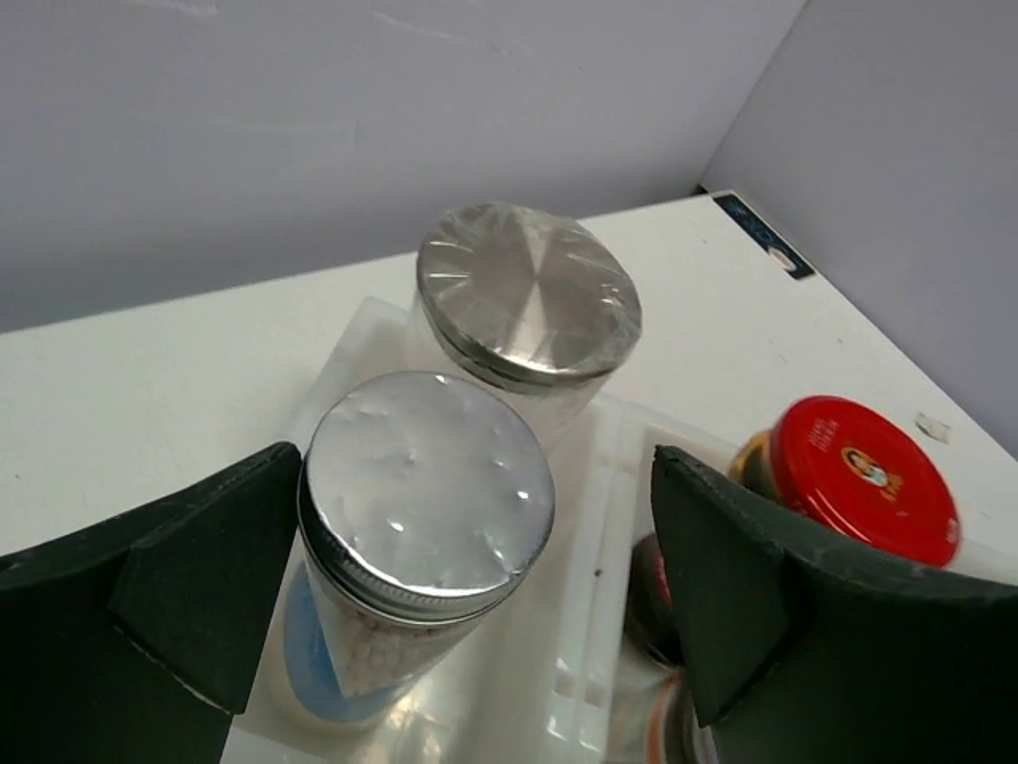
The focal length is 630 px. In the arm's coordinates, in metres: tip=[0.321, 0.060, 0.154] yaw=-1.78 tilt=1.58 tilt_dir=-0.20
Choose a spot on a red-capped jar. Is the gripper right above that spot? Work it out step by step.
Red-capped jar: pixel (835, 462)
Spot straight below the gripper: (474, 458)
Offset right in the picture ≈ 0.117 m
Offset up in the picture ≈ 0.025 m
Picture right, in the arm's axes = (cos(yaw), sin(yaw)) = (cos(-1.78), sin(-1.78)) = (-0.208, -0.978)
Picture up, in the arm's axes = (-sin(yaw), cos(yaw)) = (0.978, -0.208)
Move = offset right × picture right + offset up × picture up = 0.117 × (-0.208, -0.978) + 0.025 × (0.978, -0.208) = (0.000, -0.120) m
Target = tip + move = (0.321, 0.060) + (0.000, -0.120) = (0.321, -0.060) m
Distance to move = √(0.000² + (-0.120)²) = 0.120 m
Lined up (within 0.02 m)? 0.120 ≥ 0.02, so no
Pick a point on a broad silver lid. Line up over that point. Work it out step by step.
Broad silver lid: pixel (525, 293)
Spot straight below the gripper: (474, 458)
Offset right in the picture ≈ 0.008 m
Offset up in the picture ≈ 0.048 m
Picture right, in the arm's axes = (cos(yaw), sin(yaw)) = (cos(-1.78), sin(-1.78)) = (-0.208, -0.978)
Picture up, in the arm's axes = (-sin(yaw), cos(yaw)) = (0.978, -0.208)
Move = offset right × picture right + offset up × picture up = 0.008 × (-0.208, -0.978) + 0.048 × (0.978, -0.208) = (0.045, -0.018) m
Target = tip + move = (0.321, 0.060) + (0.045, -0.018) = (0.366, 0.042) m
Distance to move = √(0.045² + (-0.018)²) = 0.048 m
Lined up before moving (within 0.02 m)? 0.048 ≥ 0.02, so no
